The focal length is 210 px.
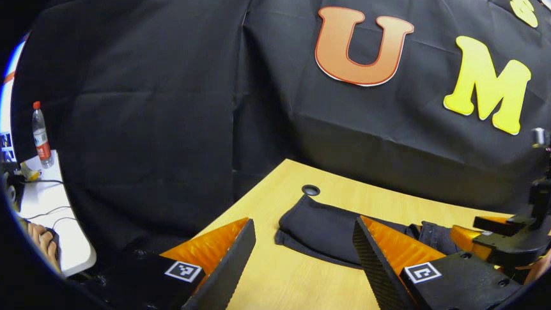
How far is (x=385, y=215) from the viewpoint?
1.547ft

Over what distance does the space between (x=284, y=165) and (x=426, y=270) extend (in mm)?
630

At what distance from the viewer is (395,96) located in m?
0.504

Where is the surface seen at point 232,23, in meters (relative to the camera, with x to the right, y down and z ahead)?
(-0.166, -0.492, 0.545)

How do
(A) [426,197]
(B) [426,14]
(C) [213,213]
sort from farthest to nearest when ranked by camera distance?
(C) [213,213]
(A) [426,197]
(B) [426,14]

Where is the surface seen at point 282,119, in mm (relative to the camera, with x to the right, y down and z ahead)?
(21, -139, 693)

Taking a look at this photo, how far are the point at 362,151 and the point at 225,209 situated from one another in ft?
2.048

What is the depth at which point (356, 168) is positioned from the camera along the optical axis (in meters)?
0.637

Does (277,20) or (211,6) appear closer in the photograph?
(211,6)

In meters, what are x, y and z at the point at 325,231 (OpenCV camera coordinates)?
(0.101, 0.189, 0.406)

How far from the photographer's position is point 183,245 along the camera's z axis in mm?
105

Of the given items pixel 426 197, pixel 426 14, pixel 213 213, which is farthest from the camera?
pixel 213 213

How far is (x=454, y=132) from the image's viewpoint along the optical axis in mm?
438

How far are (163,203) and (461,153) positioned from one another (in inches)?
41.97

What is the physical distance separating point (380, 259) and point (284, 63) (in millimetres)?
659

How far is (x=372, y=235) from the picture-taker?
10.9 cm

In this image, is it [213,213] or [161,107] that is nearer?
[161,107]

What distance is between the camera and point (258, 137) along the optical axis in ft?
2.498

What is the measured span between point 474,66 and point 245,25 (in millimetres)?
784

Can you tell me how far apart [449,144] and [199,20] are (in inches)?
35.46

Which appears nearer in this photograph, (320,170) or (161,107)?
(161,107)

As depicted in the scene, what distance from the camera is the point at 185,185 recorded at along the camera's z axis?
0.715 metres

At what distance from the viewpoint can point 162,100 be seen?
21.35 inches
